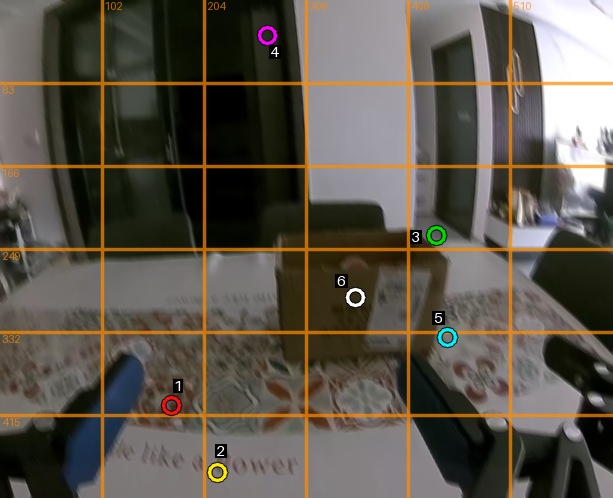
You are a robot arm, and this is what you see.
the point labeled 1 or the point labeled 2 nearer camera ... the point labeled 2
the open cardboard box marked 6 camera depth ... 40.6cm
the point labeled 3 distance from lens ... 318.7cm
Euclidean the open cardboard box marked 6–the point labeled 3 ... 309.1cm
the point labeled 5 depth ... 48.4cm
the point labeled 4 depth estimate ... 146.2cm
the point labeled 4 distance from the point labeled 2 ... 186.2cm
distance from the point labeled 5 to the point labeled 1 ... 44.3cm
